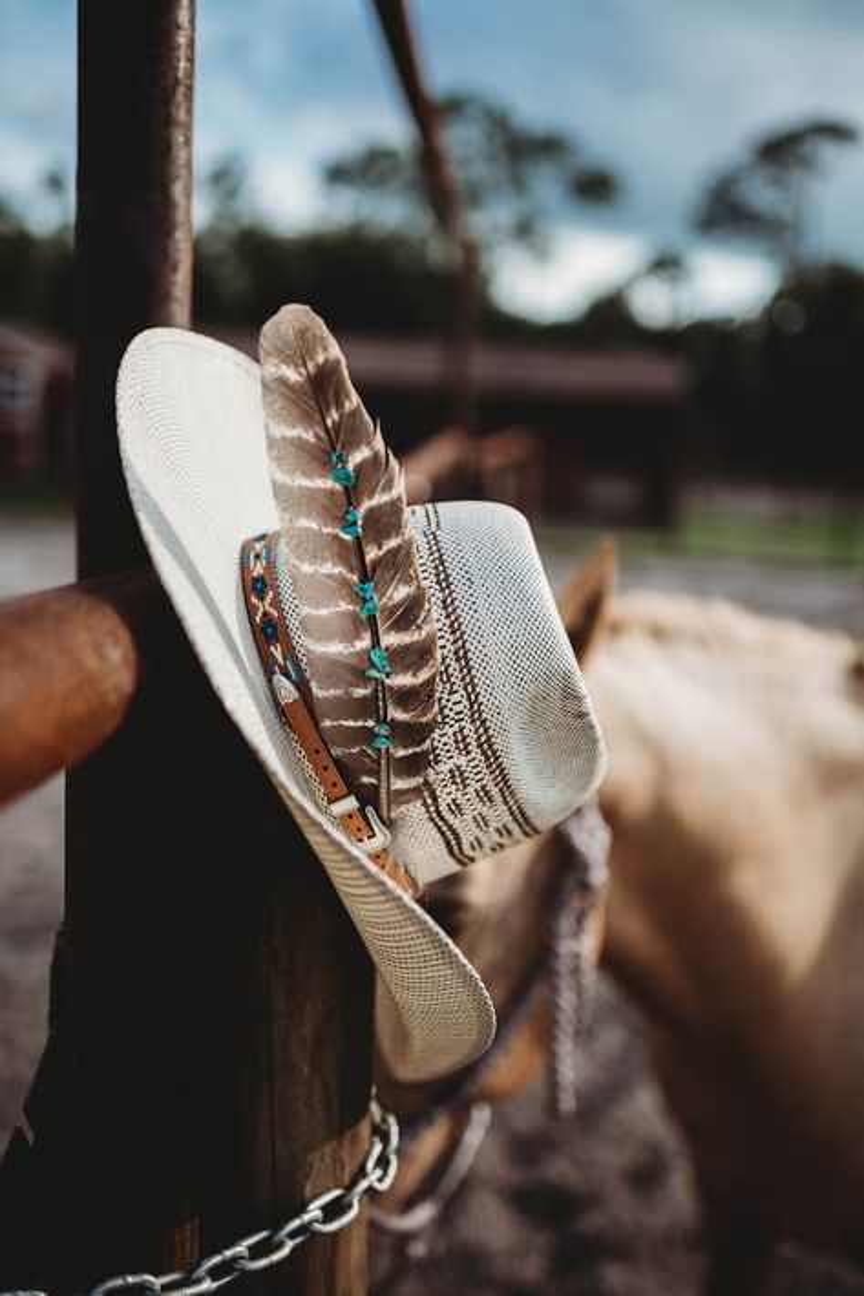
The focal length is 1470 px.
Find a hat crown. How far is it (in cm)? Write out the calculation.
Position in the image: (488, 695)
Edge pixels: (474, 501), (503, 849)
Apparent size = √((503 - 474)² + (849 - 501)²) = 349 px
True size ≈ 16.7 cm
Distance = focal length · true size / apparent size = 1470 · 16.7 / 349 = 70.3 cm
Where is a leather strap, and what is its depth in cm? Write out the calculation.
Position in the image: (304, 708)
Edge pixels: (245, 543), (410, 894)
Apparent size = √((410 - 245)² + (894 - 543)²) = 388 px
True size ≈ 17.1 cm
Distance = focal length · true size / apparent size = 1470 · 17.1 / 388 = 64.8 cm
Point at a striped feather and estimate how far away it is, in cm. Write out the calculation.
Position in the image: (347, 562)
Edge pixels: (293, 306), (399, 807)
Apparent size = √((399 - 293)² + (807 - 306)²) = 512 px
True size ≈ 21.7 cm
Distance = focal length · true size / apparent size = 1470 · 21.7 / 512 = 62.3 cm
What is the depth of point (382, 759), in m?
0.647
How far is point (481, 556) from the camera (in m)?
0.704
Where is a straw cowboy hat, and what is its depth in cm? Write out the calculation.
Position in the image: (358, 646)
Edge pixels: (210, 339), (490, 1041)
Apparent size = √((490 - 210)² + (1041 - 339)²) = 756 px
True size ≈ 33.4 cm
Distance = focal length · true size / apparent size = 1470 · 33.4 / 756 = 64.9 cm
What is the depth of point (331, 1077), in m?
0.686
